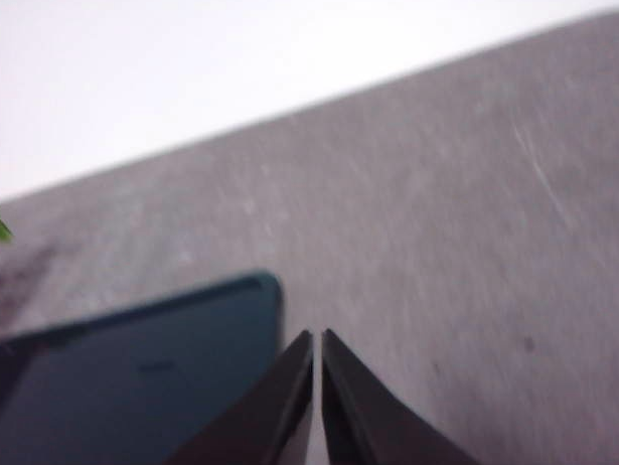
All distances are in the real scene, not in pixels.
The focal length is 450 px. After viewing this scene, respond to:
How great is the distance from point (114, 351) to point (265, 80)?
47.4cm

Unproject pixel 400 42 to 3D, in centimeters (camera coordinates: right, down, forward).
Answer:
(13.2, -27.8, 66.6)

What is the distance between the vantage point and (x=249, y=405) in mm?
81

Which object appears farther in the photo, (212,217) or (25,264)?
(25,264)

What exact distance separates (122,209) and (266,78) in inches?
11.25

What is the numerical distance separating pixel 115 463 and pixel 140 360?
0.08 meters

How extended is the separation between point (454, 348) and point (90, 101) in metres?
0.66

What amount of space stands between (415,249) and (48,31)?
1.995 ft

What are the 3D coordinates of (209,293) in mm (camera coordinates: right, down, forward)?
(-82, 50, 375)

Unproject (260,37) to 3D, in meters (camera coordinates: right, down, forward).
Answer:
(-0.071, -0.280, 0.655)

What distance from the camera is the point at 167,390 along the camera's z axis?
0.30 m

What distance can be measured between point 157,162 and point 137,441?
0.52m

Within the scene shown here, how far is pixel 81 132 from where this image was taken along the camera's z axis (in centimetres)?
72.6

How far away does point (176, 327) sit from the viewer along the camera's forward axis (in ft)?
1.15

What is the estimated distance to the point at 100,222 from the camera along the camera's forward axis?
1.896 feet

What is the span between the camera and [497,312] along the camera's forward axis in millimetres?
278

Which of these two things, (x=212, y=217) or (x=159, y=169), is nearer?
(x=212, y=217)

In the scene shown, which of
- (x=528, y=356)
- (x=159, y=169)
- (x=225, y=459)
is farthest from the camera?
(x=159, y=169)

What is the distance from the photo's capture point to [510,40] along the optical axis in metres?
0.68

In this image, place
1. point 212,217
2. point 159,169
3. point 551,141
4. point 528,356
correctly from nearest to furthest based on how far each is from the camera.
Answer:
point 528,356
point 551,141
point 212,217
point 159,169

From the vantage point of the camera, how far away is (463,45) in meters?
0.67

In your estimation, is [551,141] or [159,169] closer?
[551,141]

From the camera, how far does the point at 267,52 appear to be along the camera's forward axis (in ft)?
2.19
